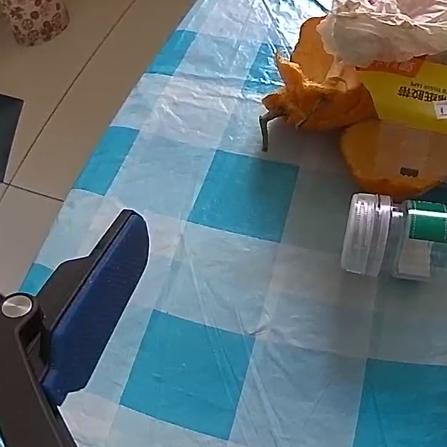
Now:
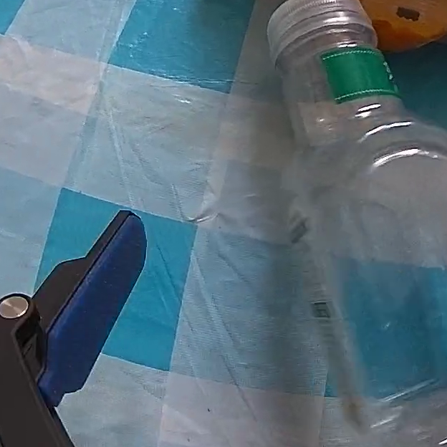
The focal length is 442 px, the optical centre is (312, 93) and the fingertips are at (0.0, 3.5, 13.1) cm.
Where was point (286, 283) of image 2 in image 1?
[323, 379]
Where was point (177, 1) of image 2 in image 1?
[238, 173]
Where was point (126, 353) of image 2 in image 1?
[195, 426]
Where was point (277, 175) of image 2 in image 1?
[316, 302]
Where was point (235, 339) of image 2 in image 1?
[281, 419]
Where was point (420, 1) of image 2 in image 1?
[418, 161]
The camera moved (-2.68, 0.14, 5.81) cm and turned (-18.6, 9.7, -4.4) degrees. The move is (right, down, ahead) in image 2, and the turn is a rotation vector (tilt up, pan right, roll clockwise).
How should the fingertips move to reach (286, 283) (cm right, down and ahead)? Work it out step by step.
Match in image 1: (323, 379)
Lens distortion: too large to triangulate
Depth by eye ≈ 15.0 cm
Right of the camera ≈ -0.9 cm
Down from the camera ≈ 6.9 cm
Offset = (right, down, depth) − fingertips = (-0.9, 6.9, 15.0) − (0.0, 3.5, 13.1) = (-0.9, 3.4, 1.9) cm
Between the fingers? no
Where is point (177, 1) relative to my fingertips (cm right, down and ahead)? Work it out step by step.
Match in image 1: (238, 173)
Lens distortion: too large to triangulate
Depth by eye ≈ 19.6 cm
Right of the camera ≈ -6.3 cm
Down from the camera ≈ -4.3 cm
Offset = (right, down, depth) − fingertips = (-6.3, -4.3, 19.6) − (0.0, 3.5, 13.1) = (-6.3, -7.8, 6.5) cm
Between the fingers? no
